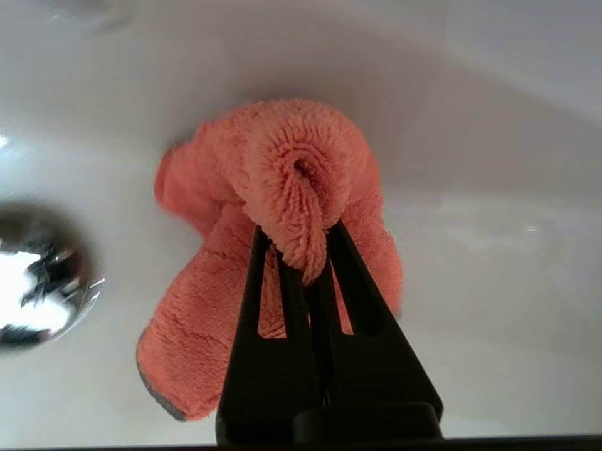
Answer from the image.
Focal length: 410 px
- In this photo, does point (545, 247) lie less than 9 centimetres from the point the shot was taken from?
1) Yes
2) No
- 2
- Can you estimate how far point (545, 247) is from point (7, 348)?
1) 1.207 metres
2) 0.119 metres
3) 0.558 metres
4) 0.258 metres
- 4
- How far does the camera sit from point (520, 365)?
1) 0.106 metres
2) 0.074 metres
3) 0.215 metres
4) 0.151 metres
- 3
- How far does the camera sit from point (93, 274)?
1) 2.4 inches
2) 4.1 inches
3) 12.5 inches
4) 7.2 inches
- 4
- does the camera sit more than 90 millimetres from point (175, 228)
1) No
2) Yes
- 2
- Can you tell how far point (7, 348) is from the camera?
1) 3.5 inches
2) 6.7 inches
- 2
